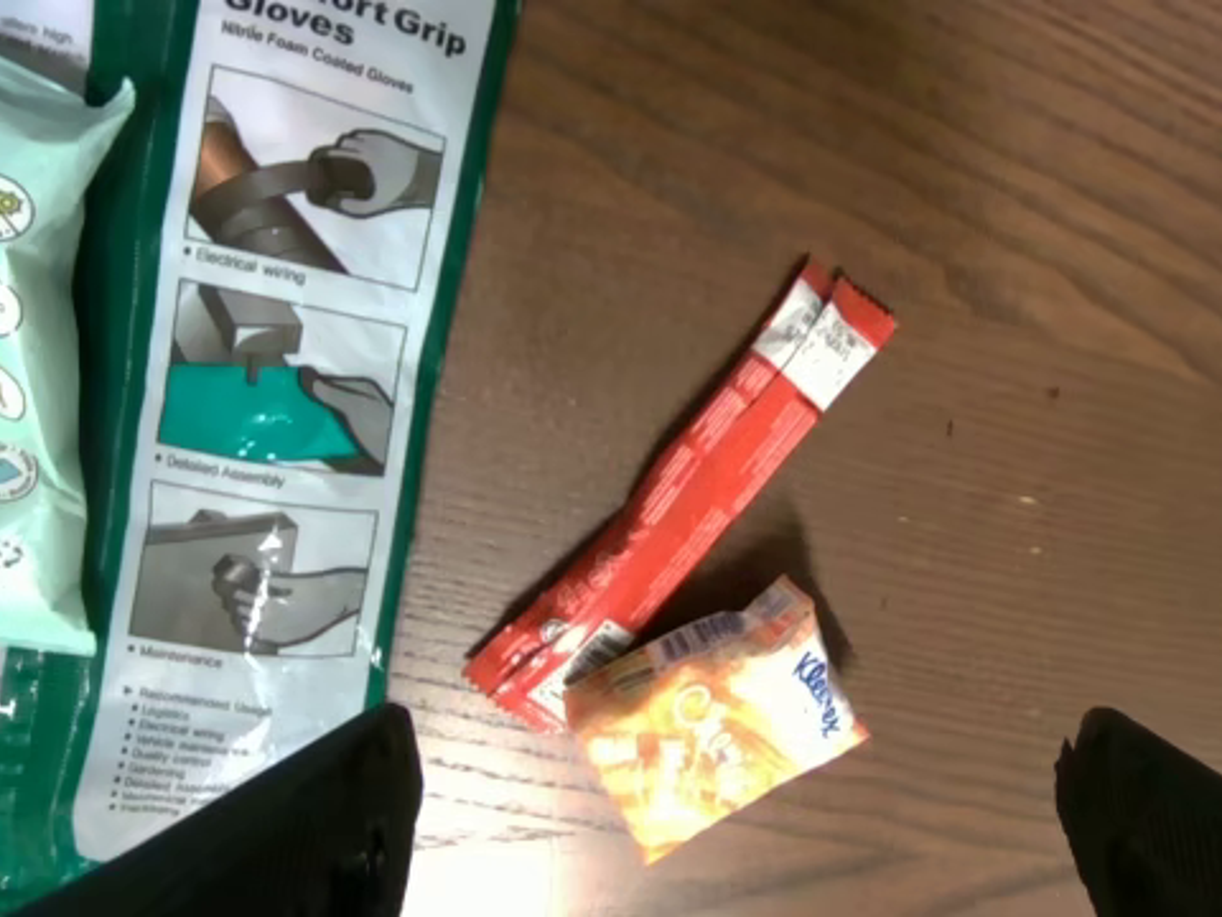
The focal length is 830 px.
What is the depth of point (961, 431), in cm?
26.1
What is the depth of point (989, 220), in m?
0.25
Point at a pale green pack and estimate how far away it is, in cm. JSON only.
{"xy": [14, 141], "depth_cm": 15.6}
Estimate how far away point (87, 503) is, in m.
0.19
